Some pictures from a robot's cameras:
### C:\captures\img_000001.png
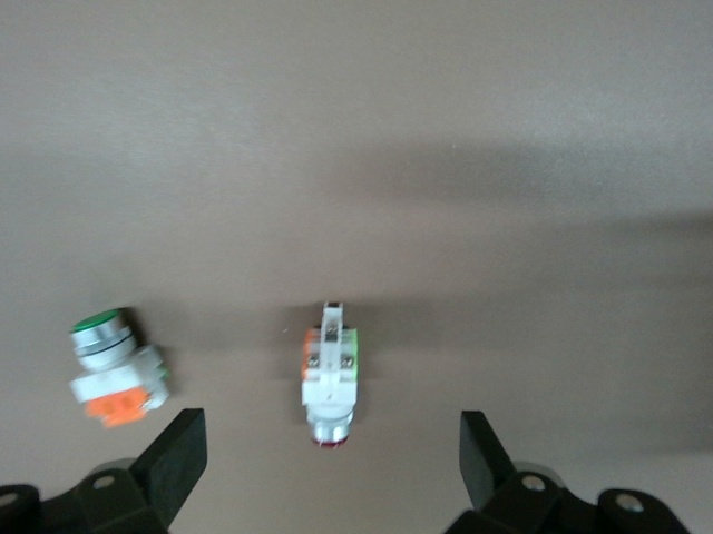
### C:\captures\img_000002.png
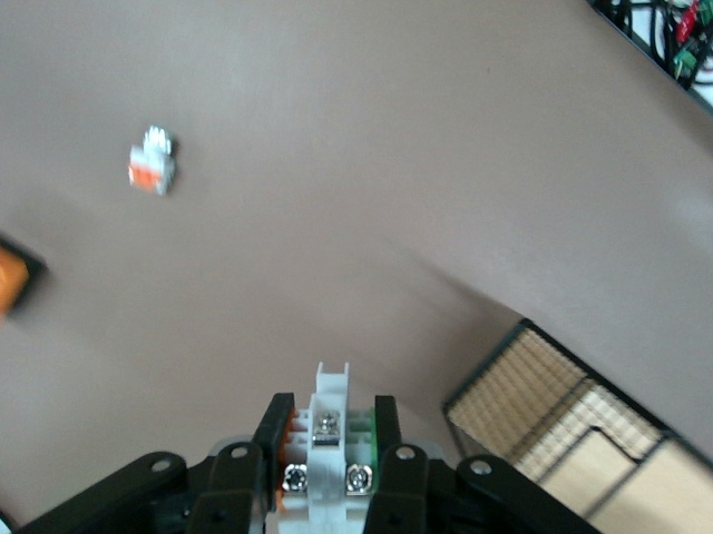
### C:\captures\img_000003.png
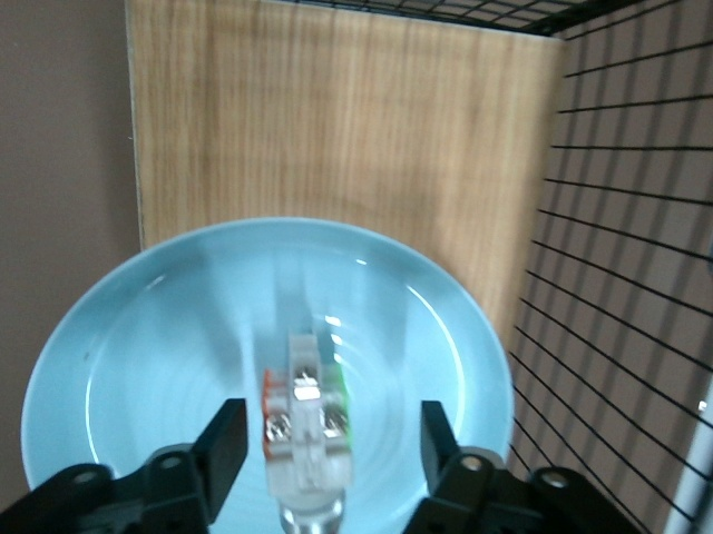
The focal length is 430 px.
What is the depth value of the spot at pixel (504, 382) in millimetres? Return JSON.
{"estimate_mm": 173}

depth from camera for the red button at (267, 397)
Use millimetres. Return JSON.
{"estimate_mm": 156}

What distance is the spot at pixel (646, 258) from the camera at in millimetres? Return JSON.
{"estimate_mm": 129}

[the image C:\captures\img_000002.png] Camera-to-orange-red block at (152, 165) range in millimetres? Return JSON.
{"estimate_mm": 460}

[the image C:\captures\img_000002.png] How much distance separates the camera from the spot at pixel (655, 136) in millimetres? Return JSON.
{"estimate_mm": 491}

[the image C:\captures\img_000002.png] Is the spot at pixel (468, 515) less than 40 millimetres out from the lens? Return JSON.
{"estimate": false}

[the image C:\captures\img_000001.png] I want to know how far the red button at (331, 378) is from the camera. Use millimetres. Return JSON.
{"estimate_mm": 238}

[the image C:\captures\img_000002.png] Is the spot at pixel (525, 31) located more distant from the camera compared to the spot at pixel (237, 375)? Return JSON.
{"estimate": false}

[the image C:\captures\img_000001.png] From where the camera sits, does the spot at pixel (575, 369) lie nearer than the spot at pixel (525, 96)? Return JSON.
{"estimate": false}

